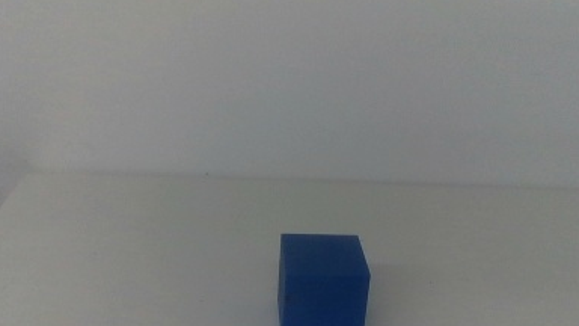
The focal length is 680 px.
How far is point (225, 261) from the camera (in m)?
0.50
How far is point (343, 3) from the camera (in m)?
0.56
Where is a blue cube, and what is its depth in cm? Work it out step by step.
Pixel: (326, 273)
Edges: (279, 289), (367, 289)
Size in the image = 367 − 279 = 88 px
True size ≈ 5.0 cm
Depth = focal length × true size / size in the image = 680 × 5.0 / 88 = 38.6 cm
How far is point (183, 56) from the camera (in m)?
0.58
